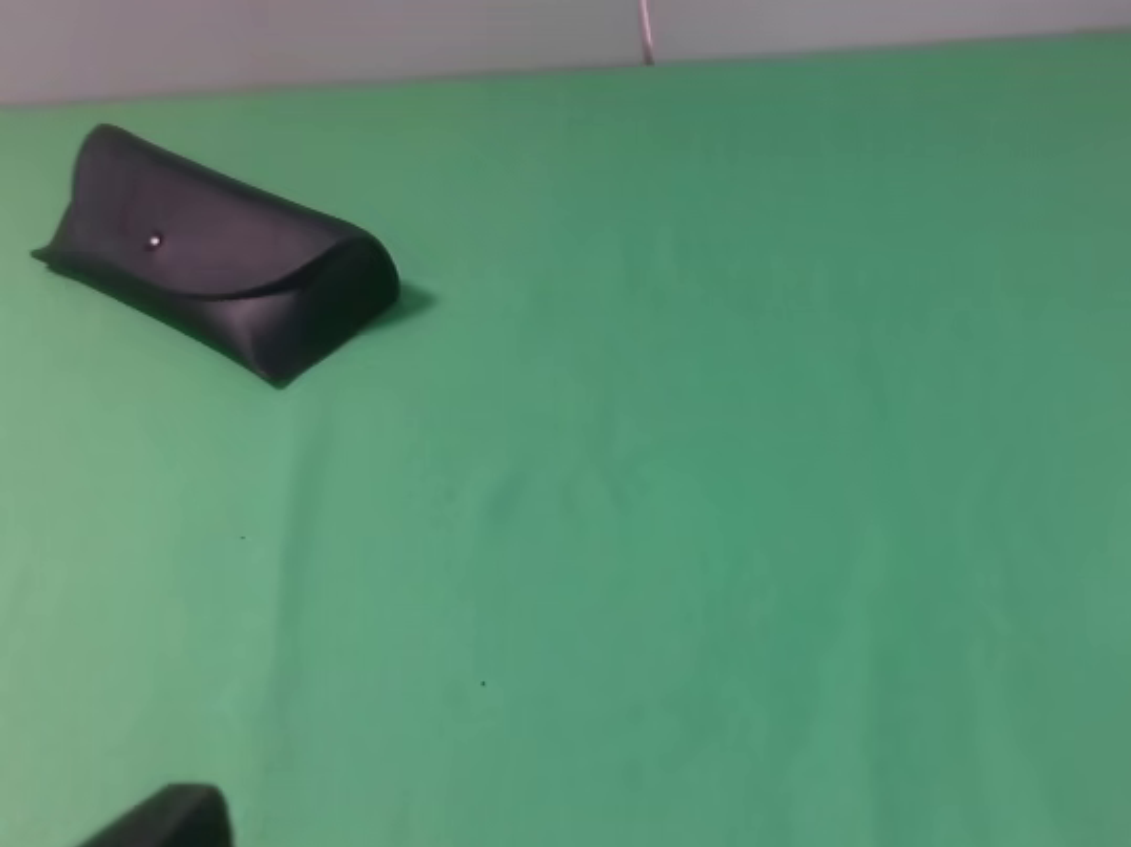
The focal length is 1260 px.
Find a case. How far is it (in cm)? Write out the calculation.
Pixel: (210, 256)
Edges: (190, 333), (254, 187)
Apparent size = sqrt((254 - 190)**2 + (333 - 187)**2) = 159 px
Real size ~ 6.9 cm
Depth = focal length * real size / apparent size = 1260 * 6.9 / 159 = 54.7 cm
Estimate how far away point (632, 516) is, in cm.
46.4
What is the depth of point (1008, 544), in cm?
43.6
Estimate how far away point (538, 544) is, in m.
0.461
